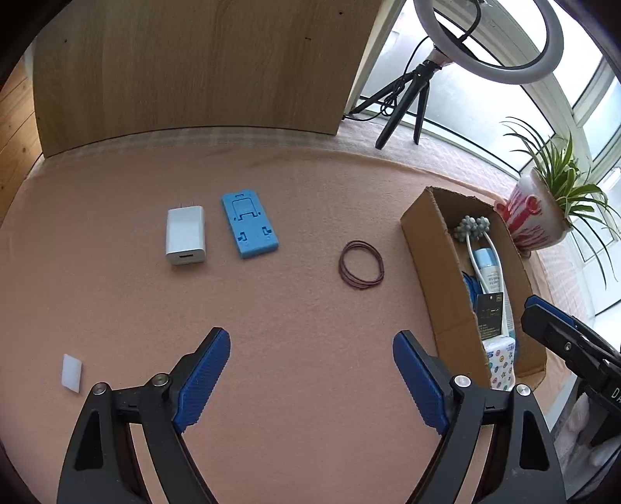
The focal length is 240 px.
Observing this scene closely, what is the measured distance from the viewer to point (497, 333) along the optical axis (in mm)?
197

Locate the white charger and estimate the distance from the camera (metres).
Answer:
(185, 235), 0.177 metres

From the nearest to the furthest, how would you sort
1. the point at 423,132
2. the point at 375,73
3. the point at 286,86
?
the point at 286,86
the point at 375,73
the point at 423,132

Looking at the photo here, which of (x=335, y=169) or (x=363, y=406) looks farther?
(x=335, y=169)

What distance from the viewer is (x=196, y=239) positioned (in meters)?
0.179

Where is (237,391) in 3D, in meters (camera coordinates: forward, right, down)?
(0.154, -0.056, 0.095)

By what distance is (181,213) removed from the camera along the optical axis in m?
0.184

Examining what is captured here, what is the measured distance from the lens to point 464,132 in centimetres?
51.3

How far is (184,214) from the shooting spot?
7.27 inches

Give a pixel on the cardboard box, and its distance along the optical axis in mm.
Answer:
(439,271), 216 mm

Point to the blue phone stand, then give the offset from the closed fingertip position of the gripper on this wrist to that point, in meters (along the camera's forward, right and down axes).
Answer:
[249,223], offset (0.086, -0.058, -0.073)

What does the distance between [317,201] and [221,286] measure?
0.463 feet

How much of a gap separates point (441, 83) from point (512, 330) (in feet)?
1.776

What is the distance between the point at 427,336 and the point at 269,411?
0.169m

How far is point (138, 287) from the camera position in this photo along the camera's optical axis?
0.543 ft

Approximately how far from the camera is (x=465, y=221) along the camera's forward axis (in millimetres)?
262

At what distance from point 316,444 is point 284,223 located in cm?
20.4

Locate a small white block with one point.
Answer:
(72, 373)

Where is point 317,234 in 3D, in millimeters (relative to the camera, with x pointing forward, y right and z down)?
(239, 6, -30)

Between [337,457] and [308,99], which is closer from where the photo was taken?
[337,457]

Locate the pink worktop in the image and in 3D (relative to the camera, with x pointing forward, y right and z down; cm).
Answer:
(272, 310), at (19.2, -3.2, 3.8)

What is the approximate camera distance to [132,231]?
18.5cm
